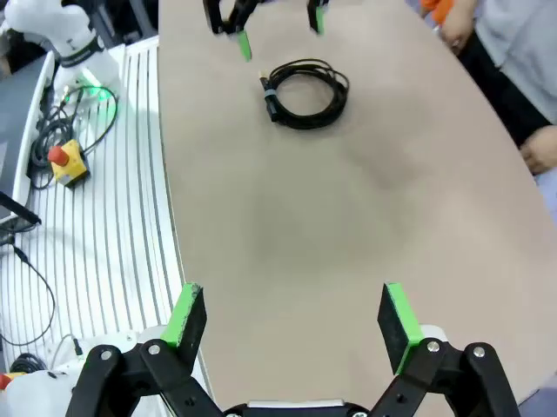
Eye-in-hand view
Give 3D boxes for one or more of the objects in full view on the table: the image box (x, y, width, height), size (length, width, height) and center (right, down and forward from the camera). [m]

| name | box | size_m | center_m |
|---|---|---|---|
| coiled black cable | [260, 58, 90, 71] | [0.166, 0.142, 0.026] | [0.046, -0.193, 0.489] |

